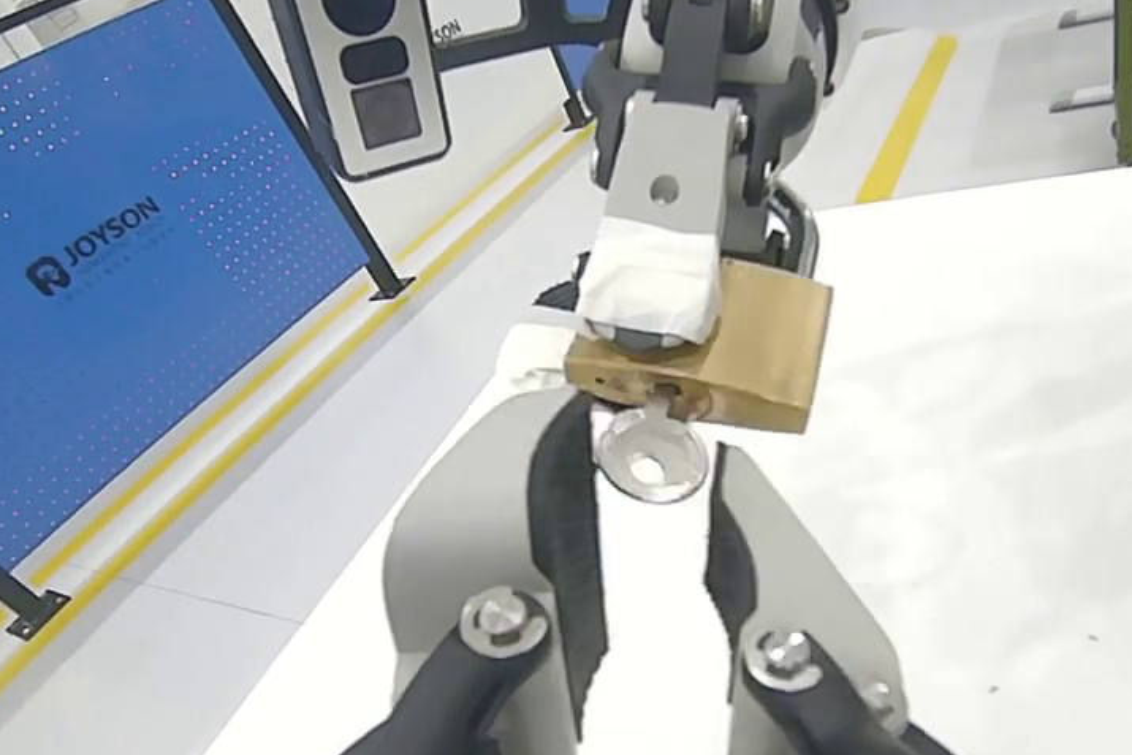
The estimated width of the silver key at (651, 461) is 2 cm.
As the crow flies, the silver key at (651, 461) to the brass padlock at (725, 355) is 2 cm.
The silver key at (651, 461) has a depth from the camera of 13 cm.
